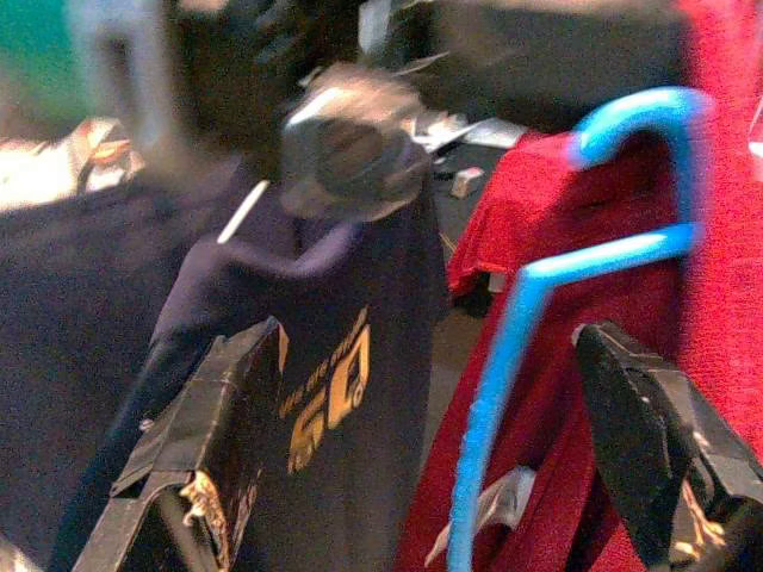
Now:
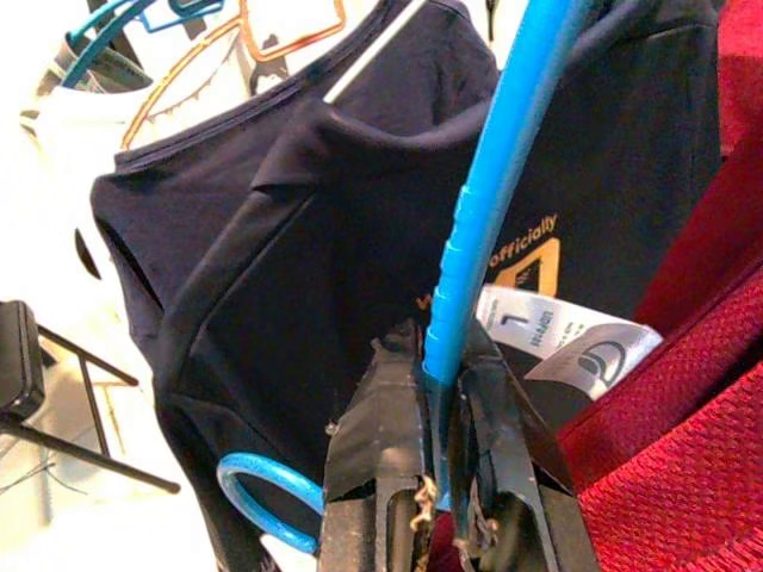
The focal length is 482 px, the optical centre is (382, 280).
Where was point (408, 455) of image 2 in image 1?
moved
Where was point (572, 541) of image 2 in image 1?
on the gripper
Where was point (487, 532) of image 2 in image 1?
on the gripper
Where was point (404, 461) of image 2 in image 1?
moved
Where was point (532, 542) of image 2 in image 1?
on the gripper
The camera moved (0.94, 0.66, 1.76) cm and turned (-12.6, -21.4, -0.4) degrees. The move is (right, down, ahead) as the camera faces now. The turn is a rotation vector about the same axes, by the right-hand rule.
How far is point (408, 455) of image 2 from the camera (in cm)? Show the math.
Match in image 1: it moved, so can't triangulate
Estimated depth: about 6.4 cm
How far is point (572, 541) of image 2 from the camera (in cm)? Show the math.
Match in image 1: it moves with the camera, so can't triangulate
Estimated depth: about 5.8 cm
